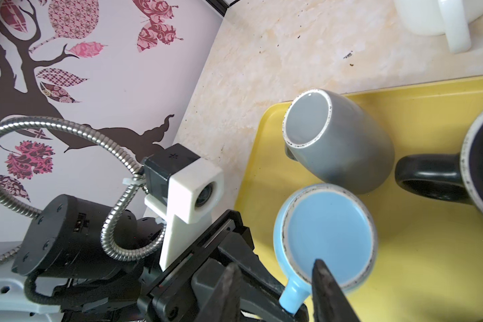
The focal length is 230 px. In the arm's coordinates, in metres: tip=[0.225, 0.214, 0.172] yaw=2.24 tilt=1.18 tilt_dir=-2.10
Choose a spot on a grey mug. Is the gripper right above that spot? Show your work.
Grey mug: at (336, 140)
Going straight down, the gripper lands at: (400, 290)
Gap right in the picture ≈ 0.010 m, ignoring height (the point only appears left of the landing spot because of the viewpoint)
Gap up in the picture ≈ 0.089 m
Picture right, in the arm's axes = (cos(yaw), sin(yaw)) = (cos(2.24), sin(2.24)) = (-0.620, 0.784)
Picture up, in the arm's axes = (-sin(yaw), cos(yaw)) = (-0.784, -0.620)
Move = gap right · picture right + gap up · picture up = 0.010 · (-0.620, 0.784) + 0.089 · (-0.784, -0.620) = (-0.076, -0.047) m
Goal = tip + move = (0.225, 0.214) + (-0.076, -0.047) = (0.149, 0.167) m
Distance to move = √((-0.076)² + (-0.047)²) = 0.089 m
Lined up (within 0.02 m)? 0.089 ≥ 0.02, so no
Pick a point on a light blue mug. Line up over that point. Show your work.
Light blue mug: at (324, 227)
Going straight down, the gripper lands at: (400, 290)
Gap right in the picture ≈ -0.003 m
Gap up in the picture ≈ 0.029 m
Picture right, in the arm's axes = (cos(yaw), sin(yaw)) = (cos(2.24), sin(2.24)) = (-0.620, 0.784)
Picture up, in the arm's axes = (-sin(yaw), cos(yaw)) = (-0.784, -0.620)
Move = gap right · picture right + gap up · picture up = -0.003 · (-0.620, 0.784) + 0.029 · (-0.784, -0.620) = (-0.021, -0.020) m
Goal = tip + move = (0.225, 0.214) + (-0.021, -0.020) = (0.204, 0.194) m
Distance to move = √((-0.021)² + (-0.020)²) = 0.029 m
Lined up before the move (within 0.02 m)? 0.029 ≥ 0.02, so no
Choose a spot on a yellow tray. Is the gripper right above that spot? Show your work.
Yellow tray: at (450, 276)
Going straight down, the gripper lands at: (400, 290)
Gap right in the picture ≈ 0.039 m
Gap up in the picture ≈ 0.009 m
Picture right, in the arm's axes = (cos(yaw), sin(yaw)) = (cos(2.24), sin(2.24)) = (-0.620, 0.784)
Picture up, in the arm's axes = (-sin(yaw), cos(yaw)) = (-0.784, -0.620)
Move = gap right · picture right + gap up · picture up = 0.039 · (-0.620, 0.784) + 0.009 · (-0.784, -0.620) = (-0.031, 0.025) m
Goal = tip + move = (0.225, 0.214) + (-0.031, 0.025) = (0.194, 0.239) m
Distance to move = √((-0.031)² + 0.025²) = 0.040 m
Lined up (within 0.02 m)? 0.040 ≥ 0.02, so no
